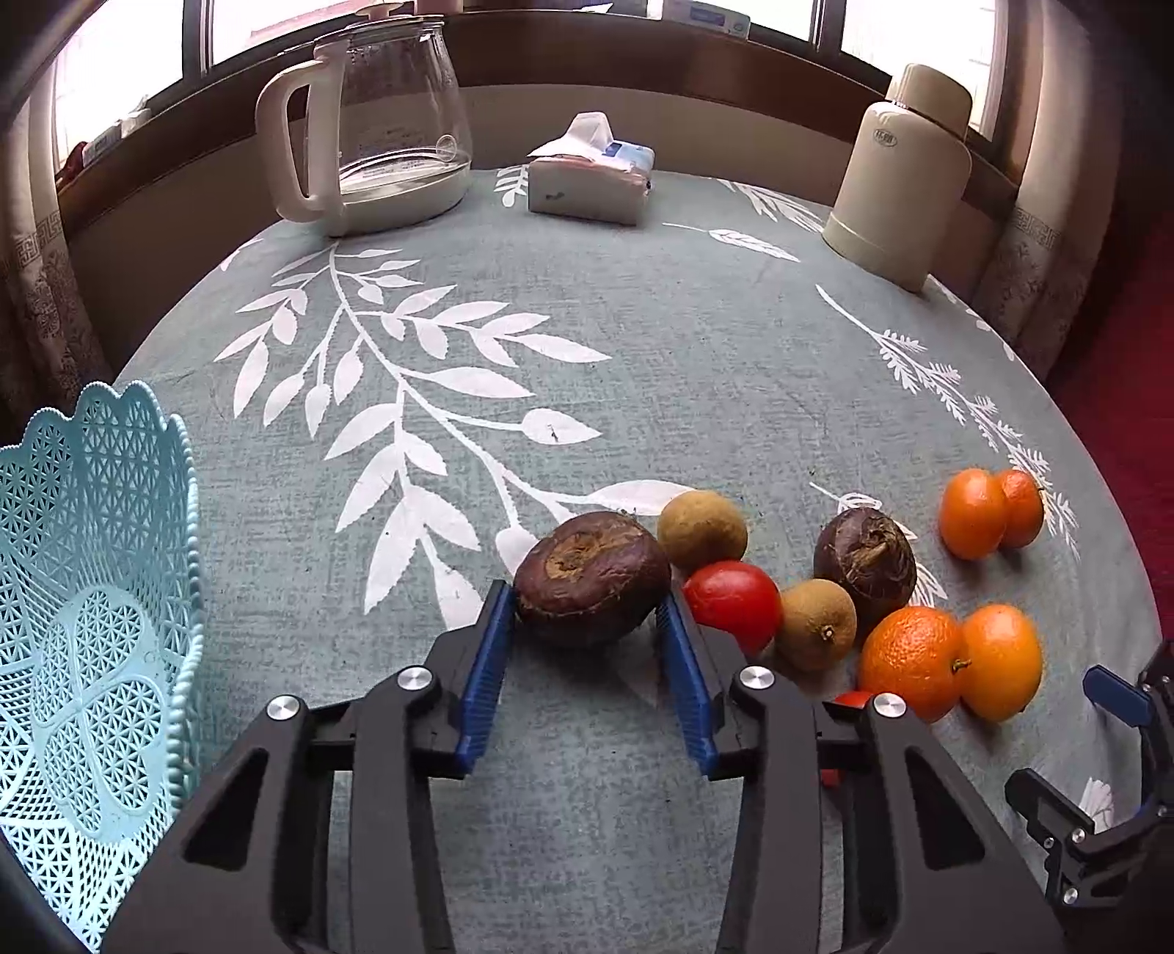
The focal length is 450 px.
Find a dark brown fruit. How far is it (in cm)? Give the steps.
Position in the image: (588, 584)
Edge pixels: (529, 630), (650, 534)
Size in pixels = √((650 − 529)² + (630 − 534)²) = 154 px
Real size ≈ 3.8 cm
Depth = focal length × real size ÷ size in pixels = 450 × 3.8 ÷ 154 = 11.1 cm
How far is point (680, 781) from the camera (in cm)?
9.8
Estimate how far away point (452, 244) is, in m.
0.267
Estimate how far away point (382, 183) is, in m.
0.283
